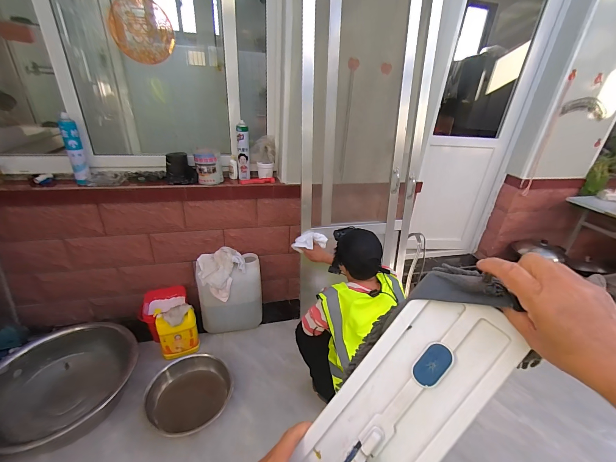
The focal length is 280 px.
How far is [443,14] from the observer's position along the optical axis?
1.350 metres

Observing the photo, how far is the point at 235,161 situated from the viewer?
158.4 cm

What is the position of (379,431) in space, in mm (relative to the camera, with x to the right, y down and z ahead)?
(79, 223, 311)

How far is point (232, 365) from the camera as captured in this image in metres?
1.550

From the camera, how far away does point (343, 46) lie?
4.373 ft

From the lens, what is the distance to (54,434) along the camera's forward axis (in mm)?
1134

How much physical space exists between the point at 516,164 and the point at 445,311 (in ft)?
7.719

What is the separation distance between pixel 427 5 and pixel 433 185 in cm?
125.4

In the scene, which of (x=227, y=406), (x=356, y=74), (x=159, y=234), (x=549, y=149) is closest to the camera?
(x=227, y=406)

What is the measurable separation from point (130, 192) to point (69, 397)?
37.16 inches

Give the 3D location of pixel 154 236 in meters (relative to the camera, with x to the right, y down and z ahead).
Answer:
(-0.872, 0.031, 1.588)

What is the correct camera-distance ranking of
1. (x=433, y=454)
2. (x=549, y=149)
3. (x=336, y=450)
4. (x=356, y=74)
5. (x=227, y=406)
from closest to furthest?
(x=433, y=454)
(x=336, y=450)
(x=227, y=406)
(x=356, y=74)
(x=549, y=149)

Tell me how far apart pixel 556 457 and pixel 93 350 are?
87.07 inches

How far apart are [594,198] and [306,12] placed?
241.8 centimetres

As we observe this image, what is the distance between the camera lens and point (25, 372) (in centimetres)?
126.6

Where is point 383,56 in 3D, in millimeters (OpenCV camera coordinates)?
(381, -883, 1416)

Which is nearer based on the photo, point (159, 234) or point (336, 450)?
point (336, 450)

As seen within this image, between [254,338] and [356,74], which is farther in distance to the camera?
[254,338]

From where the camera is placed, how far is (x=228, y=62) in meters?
1.361

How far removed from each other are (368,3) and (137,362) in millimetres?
1988

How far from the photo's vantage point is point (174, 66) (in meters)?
1.500

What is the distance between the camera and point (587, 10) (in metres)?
1.632

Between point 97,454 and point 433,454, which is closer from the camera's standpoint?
point 433,454
